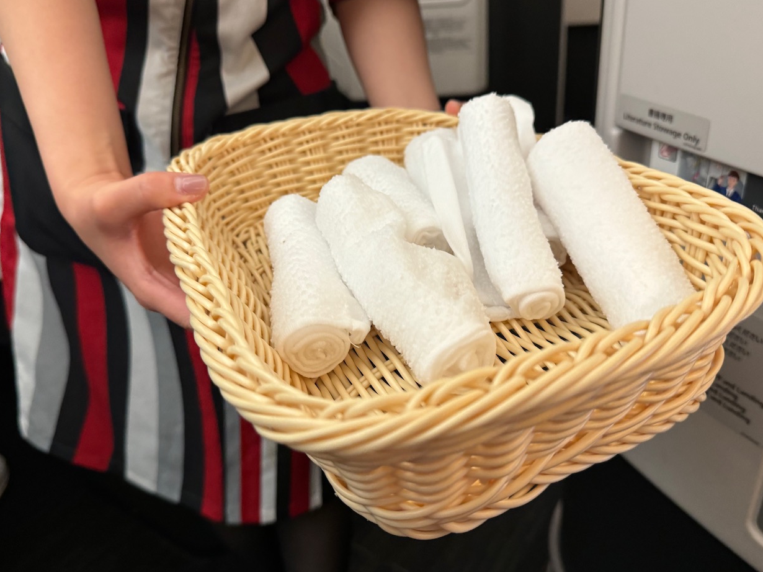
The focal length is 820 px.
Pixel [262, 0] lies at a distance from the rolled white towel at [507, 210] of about 27.7 cm.
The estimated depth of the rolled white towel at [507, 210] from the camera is 48.5 cm.
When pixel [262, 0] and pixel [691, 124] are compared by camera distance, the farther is pixel [262, 0].
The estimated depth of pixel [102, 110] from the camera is 54.7 cm.
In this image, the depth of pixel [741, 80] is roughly 48.8 cm.
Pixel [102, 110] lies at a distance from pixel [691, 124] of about 38.9 cm.
